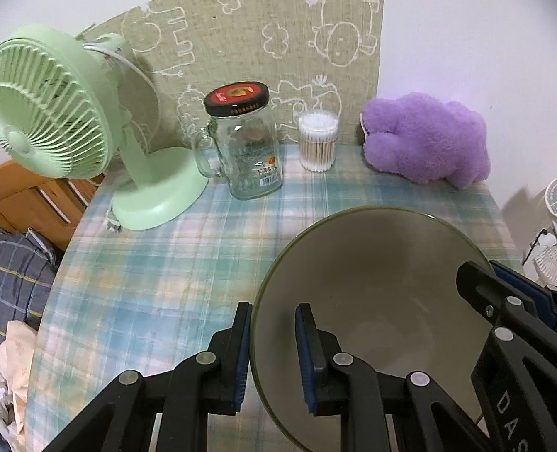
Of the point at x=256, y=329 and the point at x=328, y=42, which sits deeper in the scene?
The point at x=328, y=42

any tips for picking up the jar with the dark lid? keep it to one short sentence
Grip it gently around the body and keep it upright, since it looks like glass and could break.

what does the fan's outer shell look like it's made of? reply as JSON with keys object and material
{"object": "fan", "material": "plastic"}

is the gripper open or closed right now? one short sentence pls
The gripper is open, with a gap between its black fingers.

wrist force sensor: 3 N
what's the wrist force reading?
3 N

